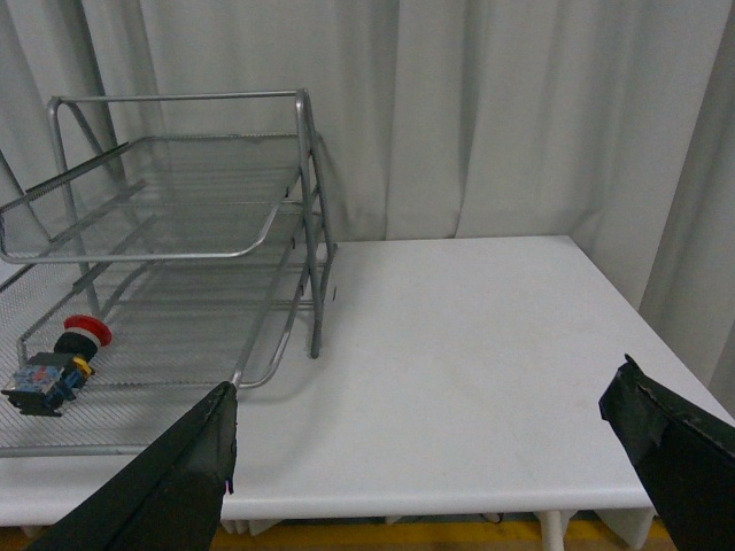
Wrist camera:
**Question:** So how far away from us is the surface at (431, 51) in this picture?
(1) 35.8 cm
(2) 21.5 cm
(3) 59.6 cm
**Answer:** (3)

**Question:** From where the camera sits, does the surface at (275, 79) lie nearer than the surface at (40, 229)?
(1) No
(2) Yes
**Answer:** (1)

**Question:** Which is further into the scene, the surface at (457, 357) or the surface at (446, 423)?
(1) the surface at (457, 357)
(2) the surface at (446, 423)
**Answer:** (1)

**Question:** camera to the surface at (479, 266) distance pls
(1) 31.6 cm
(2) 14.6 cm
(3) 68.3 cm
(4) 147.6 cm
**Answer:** (3)

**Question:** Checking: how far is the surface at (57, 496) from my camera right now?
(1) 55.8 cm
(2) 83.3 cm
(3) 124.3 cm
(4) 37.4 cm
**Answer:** (4)

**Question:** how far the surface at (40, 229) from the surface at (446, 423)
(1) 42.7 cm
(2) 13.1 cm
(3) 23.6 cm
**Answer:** (1)

